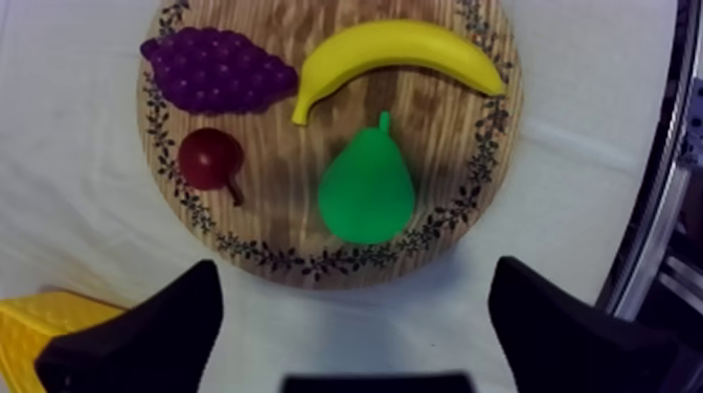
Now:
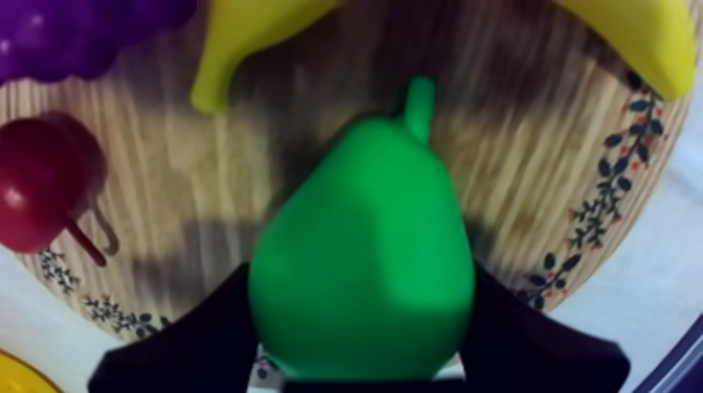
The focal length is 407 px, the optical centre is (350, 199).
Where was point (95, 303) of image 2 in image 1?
[222, 238]
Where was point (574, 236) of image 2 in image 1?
[473, 175]
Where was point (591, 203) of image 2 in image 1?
[476, 156]
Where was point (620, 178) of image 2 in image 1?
[490, 141]
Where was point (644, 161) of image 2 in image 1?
[502, 131]
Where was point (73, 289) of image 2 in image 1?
[210, 230]
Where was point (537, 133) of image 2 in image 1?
[441, 126]
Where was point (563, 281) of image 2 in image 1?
[475, 203]
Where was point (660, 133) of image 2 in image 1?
[507, 115]
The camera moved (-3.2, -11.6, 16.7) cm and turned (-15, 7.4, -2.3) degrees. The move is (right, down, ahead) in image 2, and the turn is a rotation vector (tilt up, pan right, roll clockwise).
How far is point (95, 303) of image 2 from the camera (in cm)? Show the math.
In image 1: (222, 238)
Lens distortion: too large to triangulate
Depth by eye ≈ 17.1 cm
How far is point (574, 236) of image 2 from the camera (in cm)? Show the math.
In image 1: (473, 175)
Lens distortion: too large to triangulate
Depth by eye ≈ 15.0 cm
